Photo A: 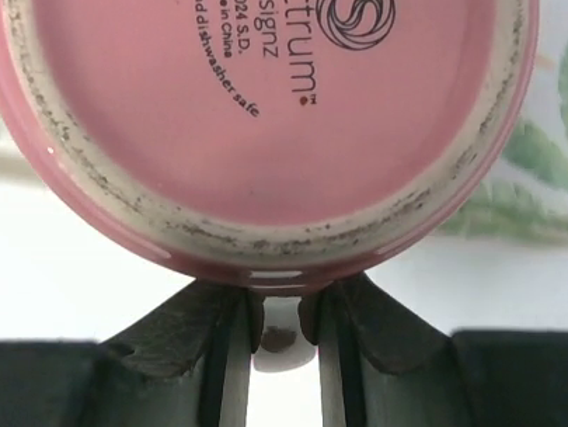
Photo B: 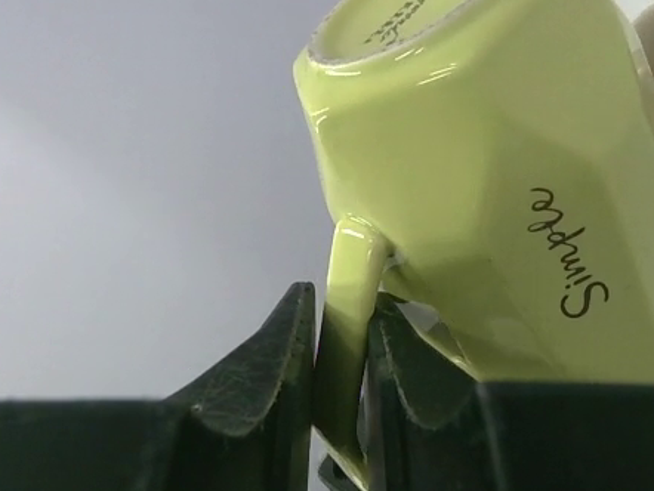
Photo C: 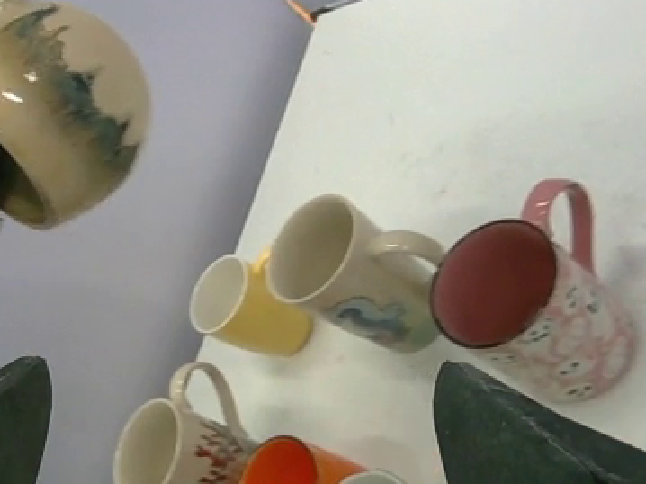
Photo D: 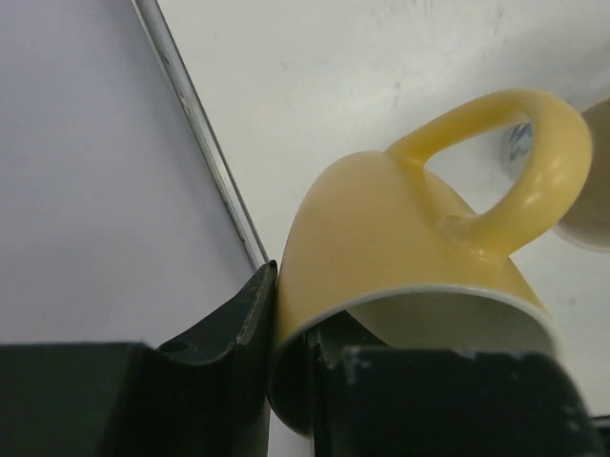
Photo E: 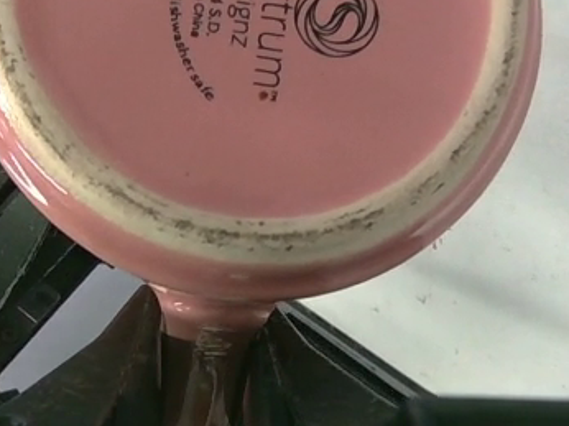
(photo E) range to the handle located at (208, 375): 12.5cm
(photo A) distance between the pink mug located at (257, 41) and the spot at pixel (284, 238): 3.4cm
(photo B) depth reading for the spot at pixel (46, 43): 63.4cm
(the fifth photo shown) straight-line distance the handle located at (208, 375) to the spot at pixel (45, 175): 5.5cm
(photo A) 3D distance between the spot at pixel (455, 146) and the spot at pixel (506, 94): 1.4cm
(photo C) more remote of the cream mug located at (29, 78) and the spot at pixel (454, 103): the spot at pixel (454, 103)
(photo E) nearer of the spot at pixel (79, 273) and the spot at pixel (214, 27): the spot at pixel (214, 27)
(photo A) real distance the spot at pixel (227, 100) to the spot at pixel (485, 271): 17.4cm
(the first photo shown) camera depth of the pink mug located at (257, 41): 9.4cm
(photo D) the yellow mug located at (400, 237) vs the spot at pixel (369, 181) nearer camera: the yellow mug located at (400, 237)
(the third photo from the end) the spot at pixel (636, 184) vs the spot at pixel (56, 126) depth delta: 23.3cm
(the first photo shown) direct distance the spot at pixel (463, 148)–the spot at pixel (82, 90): 6.7cm
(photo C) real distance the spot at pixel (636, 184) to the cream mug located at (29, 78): 42.7cm
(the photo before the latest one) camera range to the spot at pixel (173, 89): 42.4cm
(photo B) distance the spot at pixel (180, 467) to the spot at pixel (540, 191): 8.7cm
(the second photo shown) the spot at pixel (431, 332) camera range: 13.0cm
